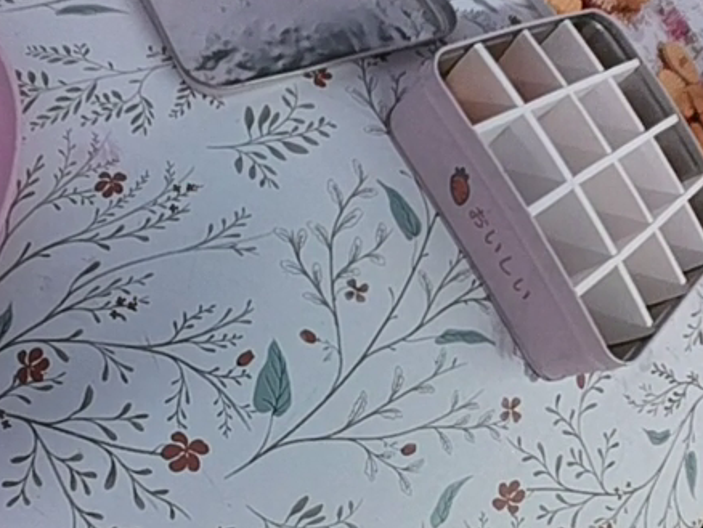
Compute the depth of the divider box at pixel x=504, y=257 in camera coordinates.
[a] 6.1 inches [b] 3.6 inches [c] 10.3 inches [d] 2.1 inches
c
How far away does the spot at pixel x=257, y=368 sit from the point where this was shot?
[a] 17.4 inches [b] 9.3 inches
b
Distance from the divider box at pixel x=504, y=257 to the spot at pixel x=111, y=302?
[a] 3.6 inches [b] 7.3 inches [c] 5.1 inches
b
closer one? the spot at pixel x=150, y=450 / the spot at pixel x=328, y=344
[a] the spot at pixel x=328, y=344 [b] the spot at pixel x=150, y=450
b
Compute the depth of the spot at pixel x=111, y=302 in camera coordinates.
[a] 57.4 inches [b] 30.7 inches [c] 16.4 inches [d] 8.8 inches
d
